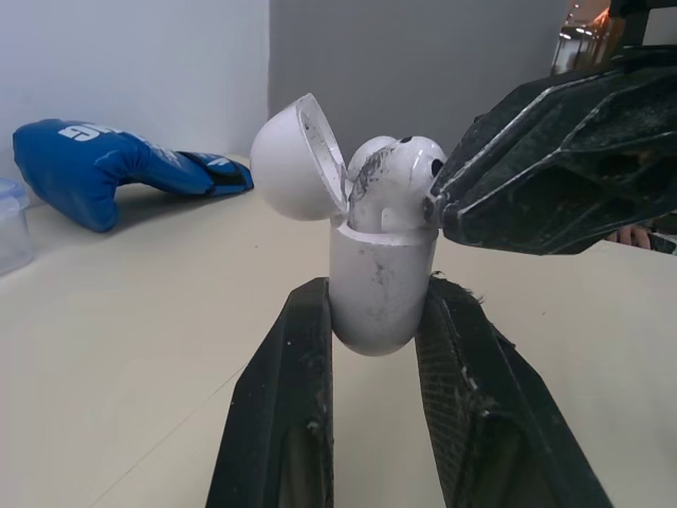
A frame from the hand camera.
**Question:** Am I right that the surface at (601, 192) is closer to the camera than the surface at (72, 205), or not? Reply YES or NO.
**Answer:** YES

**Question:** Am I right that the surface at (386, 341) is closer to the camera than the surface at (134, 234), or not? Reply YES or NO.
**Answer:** YES

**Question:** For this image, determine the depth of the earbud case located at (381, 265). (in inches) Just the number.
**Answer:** 3

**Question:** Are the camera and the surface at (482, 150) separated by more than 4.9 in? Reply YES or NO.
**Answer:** NO

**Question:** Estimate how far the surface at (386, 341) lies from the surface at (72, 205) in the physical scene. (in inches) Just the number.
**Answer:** 19

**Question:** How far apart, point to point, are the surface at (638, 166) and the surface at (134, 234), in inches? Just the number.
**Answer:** 18

